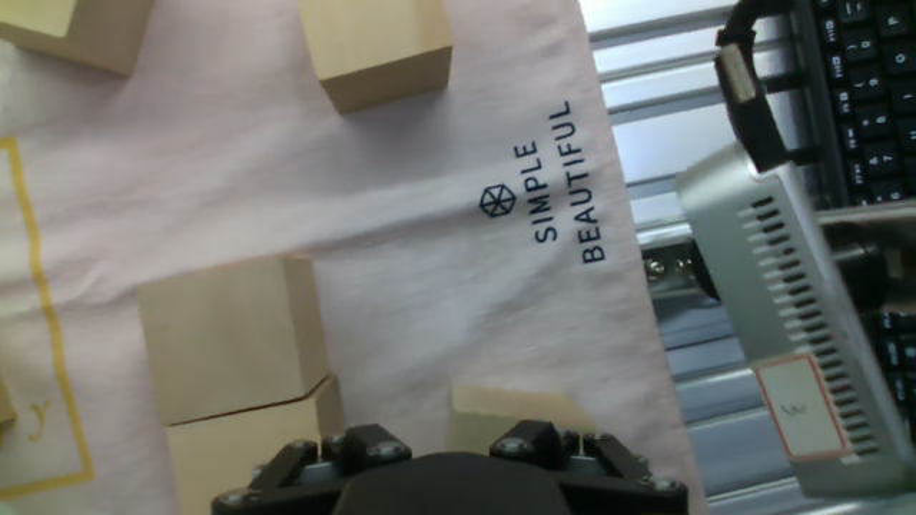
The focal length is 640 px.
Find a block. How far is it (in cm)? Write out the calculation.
Pixel: (379, 42)
Edge pixels: (311, 56), (450, 56)
Span in the image = 450 - 311 = 139 px
Physical span ≈ 5.9 cm
Depth = focal length × physical span / span in the image = 640 × 5.9 / 139 = 27.2 cm
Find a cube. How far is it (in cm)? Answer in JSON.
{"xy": [83, 30], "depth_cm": 27.6}
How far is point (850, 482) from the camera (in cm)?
14.6
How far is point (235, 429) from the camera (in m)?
0.263
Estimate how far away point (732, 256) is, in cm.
14.7
